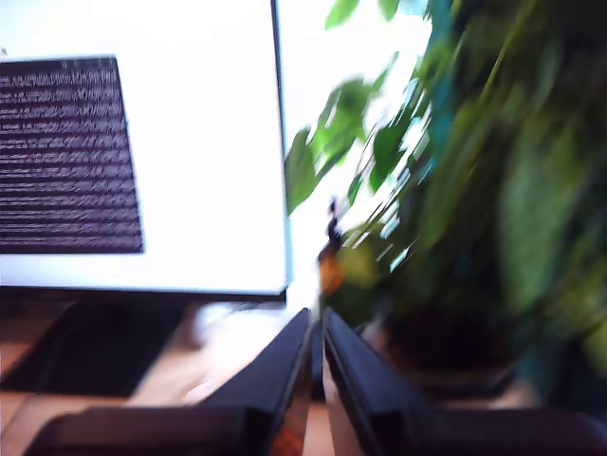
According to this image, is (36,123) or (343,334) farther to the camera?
(36,123)

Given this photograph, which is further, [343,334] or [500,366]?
[500,366]

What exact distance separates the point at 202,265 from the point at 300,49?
10.01 inches

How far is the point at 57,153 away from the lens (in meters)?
0.451

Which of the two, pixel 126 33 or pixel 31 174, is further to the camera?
pixel 31 174

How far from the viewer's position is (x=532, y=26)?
1.381 ft

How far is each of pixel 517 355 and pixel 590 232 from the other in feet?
0.571

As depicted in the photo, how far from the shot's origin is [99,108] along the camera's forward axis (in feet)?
1.411

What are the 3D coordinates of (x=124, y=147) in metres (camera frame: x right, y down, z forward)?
(-0.187, -0.082, 0.441)

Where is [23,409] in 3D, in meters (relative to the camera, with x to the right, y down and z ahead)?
(-0.336, 0.214, 0.507)

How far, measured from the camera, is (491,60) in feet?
1.473

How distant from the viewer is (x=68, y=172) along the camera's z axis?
0.457 m

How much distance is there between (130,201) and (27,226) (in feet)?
0.426

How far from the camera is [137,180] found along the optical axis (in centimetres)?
45.2

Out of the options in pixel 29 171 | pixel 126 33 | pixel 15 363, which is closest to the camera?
pixel 126 33

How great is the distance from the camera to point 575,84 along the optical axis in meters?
0.431

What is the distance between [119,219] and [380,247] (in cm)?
28.1

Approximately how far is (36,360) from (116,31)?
0.438m

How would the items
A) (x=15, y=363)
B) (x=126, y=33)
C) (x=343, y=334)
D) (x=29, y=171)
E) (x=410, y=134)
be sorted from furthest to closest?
(x=15, y=363)
(x=410, y=134)
(x=29, y=171)
(x=126, y=33)
(x=343, y=334)

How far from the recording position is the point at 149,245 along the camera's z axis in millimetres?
478

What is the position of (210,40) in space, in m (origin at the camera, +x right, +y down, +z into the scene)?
(-0.091, -0.173, 0.400)

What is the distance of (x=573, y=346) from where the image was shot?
0.476 m

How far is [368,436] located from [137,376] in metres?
0.542
